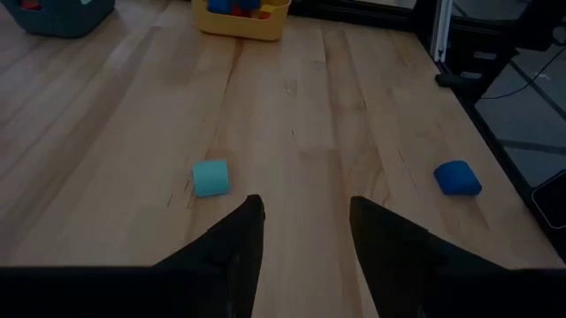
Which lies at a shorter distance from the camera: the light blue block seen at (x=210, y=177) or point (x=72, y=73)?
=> The light blue block seen at (x=210, y=177) is nearer.
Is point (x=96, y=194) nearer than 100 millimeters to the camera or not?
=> No.
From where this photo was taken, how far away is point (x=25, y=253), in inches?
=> Maybe 8.0 inches.
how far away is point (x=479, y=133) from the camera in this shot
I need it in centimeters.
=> Roughly 36.6 centimeters from the viewpoint.
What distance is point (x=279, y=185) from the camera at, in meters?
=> I'd say 0.271 meters.
